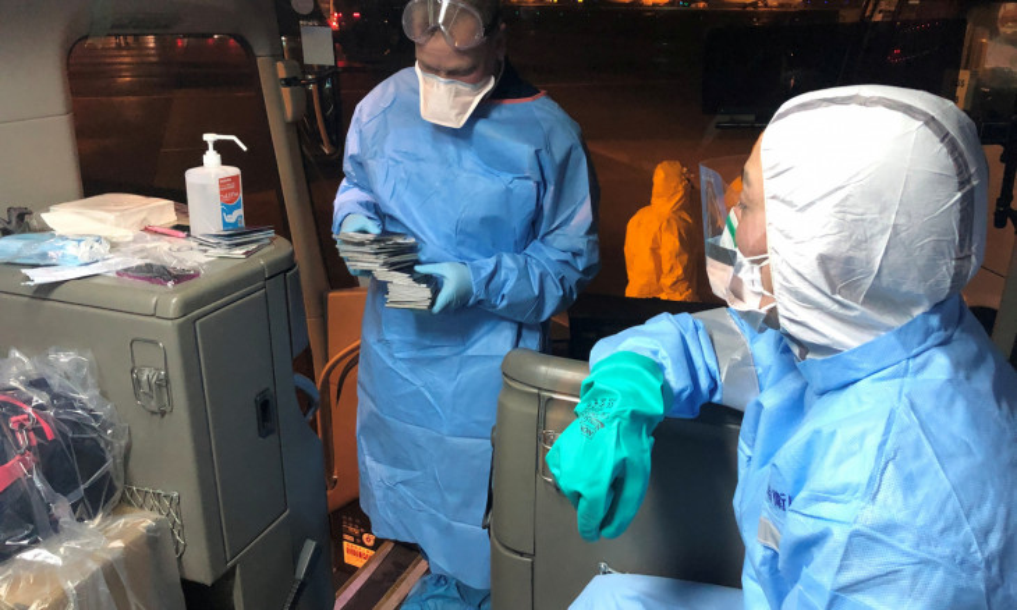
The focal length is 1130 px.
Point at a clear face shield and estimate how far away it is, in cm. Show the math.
Position in the image: (725, 245)
Edge pixels: (711, 159), (755, 329)
Size in pixels = √((755 − 711)² + (329 − 159)²) = 176 px
Physical size ≈ 22.2 cm
Depth = focal length × physical size ÷ size in pixels = 1130 × 22.2 ÷ 176 = 142.5 cm
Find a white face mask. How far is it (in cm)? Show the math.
Position in the image: (741, 282)
Edge pixels: (719, 236), (762, 327)
Size in pixels = √((762 − 719)² + (327 − 236)²) = 101 px
Physical size ≈ 12.4 cm
Depth = focal length × physical size ÷ size in pixels = 1130 × 12.4 ÷ 101 = 138.7 cm
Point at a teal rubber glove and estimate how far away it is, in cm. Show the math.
Position in the image: (610, 443)
Edge pixels: (585, 539), (634, 353)
Size in pixels = √((634 − 585)² + (539 − 353)²) = 192 px
Physical size ≈ 24.2 cm
Depth = focal length × physical size ÷ size in pixels = 1130 × 24.2 ÷ 192 = 142.4 cm
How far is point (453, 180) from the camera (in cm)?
195.0
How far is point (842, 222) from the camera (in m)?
1.208
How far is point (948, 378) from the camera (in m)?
1.219
